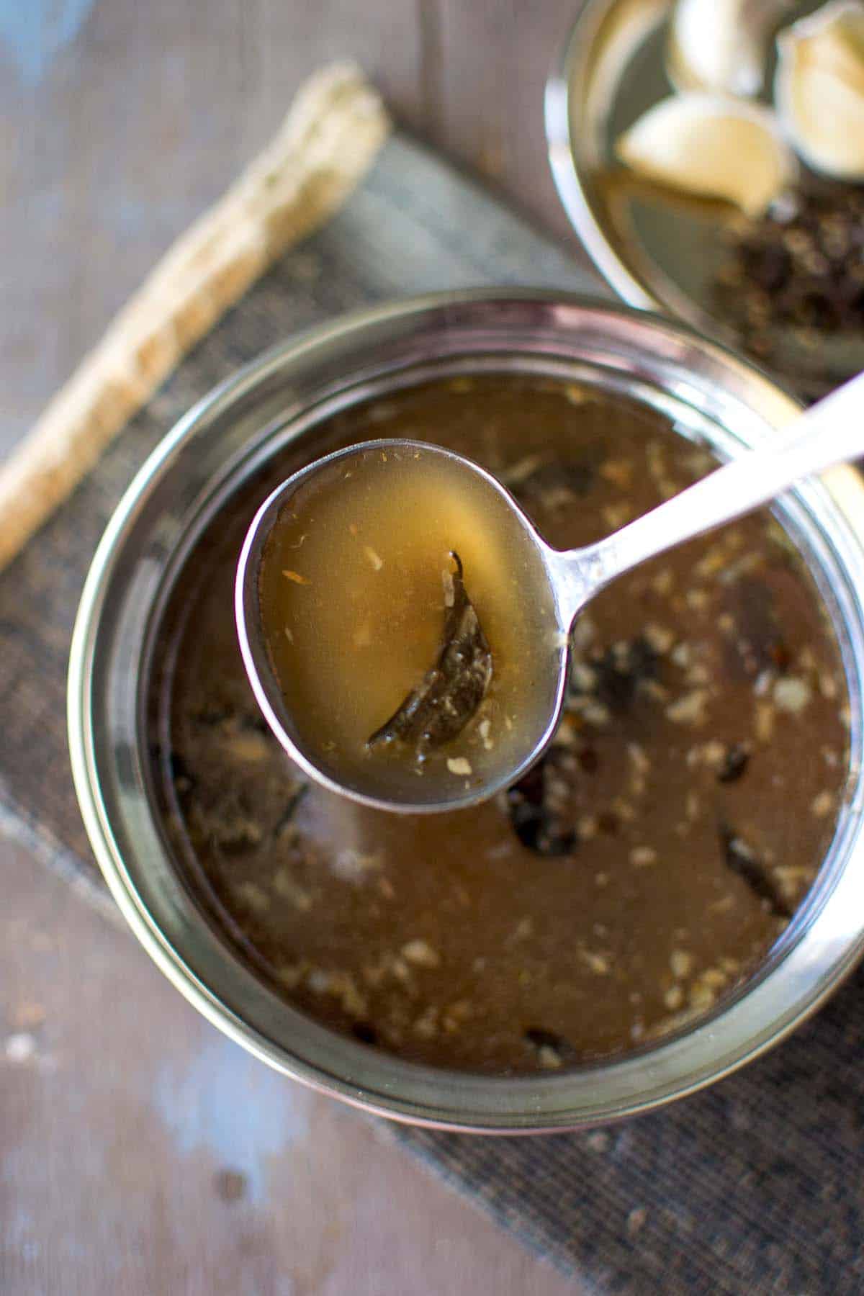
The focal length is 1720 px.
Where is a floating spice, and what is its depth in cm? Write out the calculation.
Position in the image: (444, 678)
Edges: (416, 758), (460, 561)
Size in pixels = √((460 - 416)² + (758 - 561)²) = 202 px
True size ≈ 3.0 cm
Distance from the camera = focal length × true size / size in pixels = 1720 × 3.0 / 202 = 25.5 cm
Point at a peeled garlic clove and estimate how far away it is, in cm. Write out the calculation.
Position in the image: (711, 149)
Edges: (627, 131), (795, 168)
Size in pixels = √((795 - 627)² + (168 - 131)²) = 172 px
True size ≈ 3.2 cm
Distance from the camera = focal length × true size / size in pixels = 1720 × 3.2 / 172 = 32.0 cm
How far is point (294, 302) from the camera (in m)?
0.303
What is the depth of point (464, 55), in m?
0.332
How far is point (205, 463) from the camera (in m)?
0.285
